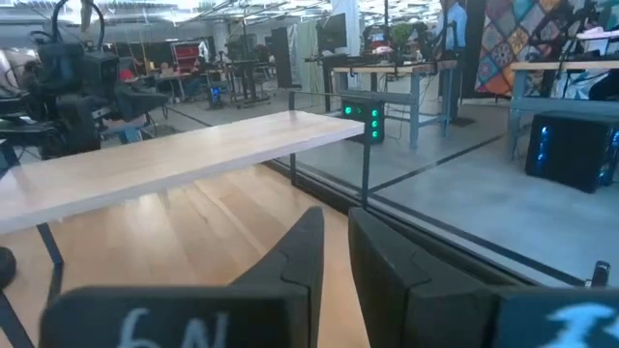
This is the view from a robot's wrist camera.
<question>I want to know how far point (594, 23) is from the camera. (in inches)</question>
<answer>About 101.7 in</answer>
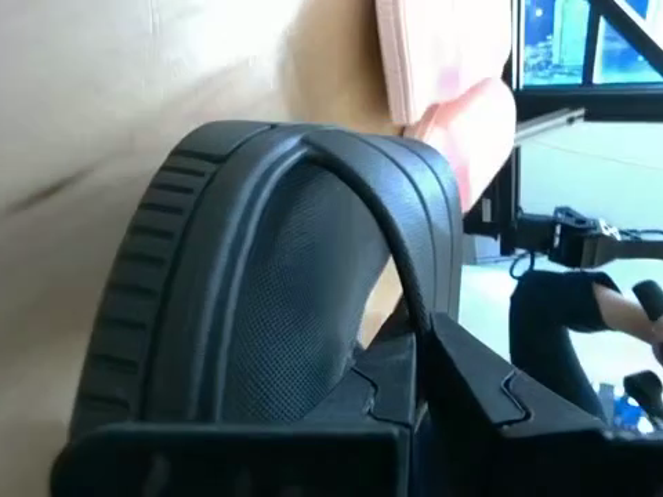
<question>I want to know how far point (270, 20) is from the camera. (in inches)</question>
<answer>About 7.6 in</answer>
